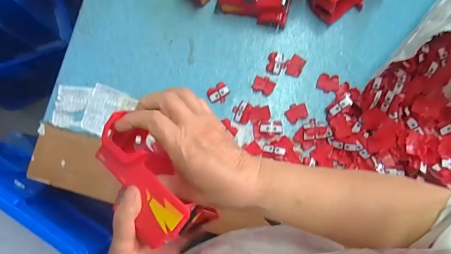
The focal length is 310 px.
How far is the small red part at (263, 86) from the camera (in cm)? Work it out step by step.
Edges: (253, 81), (274, 89)
True span ≈ 3.9 cm
Span in pixels = √((274 - 253)² + (89 - 81)²) = 22 px
Depth = focal length × true span / span in pixels = 310 × 3.9 / 22 = 55.0 cm
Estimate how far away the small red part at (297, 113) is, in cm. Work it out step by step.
Edges: (285, 117), (306, 107)
True span ≈ 4.1 cm
Span in pixels = √((306 - 285)² + (117 - 107)²) = 23 px
Depth = focal length × true span / span in pixels = 310 × 4.1 / 23 = 55.3 cm
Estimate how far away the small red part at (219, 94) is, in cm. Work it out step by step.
Edges: (208, 100), (228, 87)
True span ≈ 4.2 cm
Span in pixels = √((228 - 208)² + (100 - 87)²) = 24 px
Depth = focal length × true span / span in pixels = 310 × 4.2 / 24 = 54.2 cm
